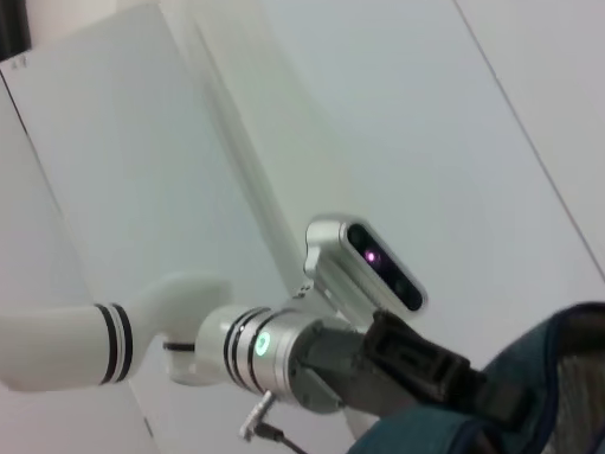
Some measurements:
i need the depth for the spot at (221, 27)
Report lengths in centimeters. 129.6 centimeters
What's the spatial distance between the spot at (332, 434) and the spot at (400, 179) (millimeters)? 610 millimeters
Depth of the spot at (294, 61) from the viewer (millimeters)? 1084 millimeters
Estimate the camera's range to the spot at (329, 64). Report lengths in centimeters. 99.3 centimeters
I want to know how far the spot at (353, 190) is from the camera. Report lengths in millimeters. 1059 millimeters
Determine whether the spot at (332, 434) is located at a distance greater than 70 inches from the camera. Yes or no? no
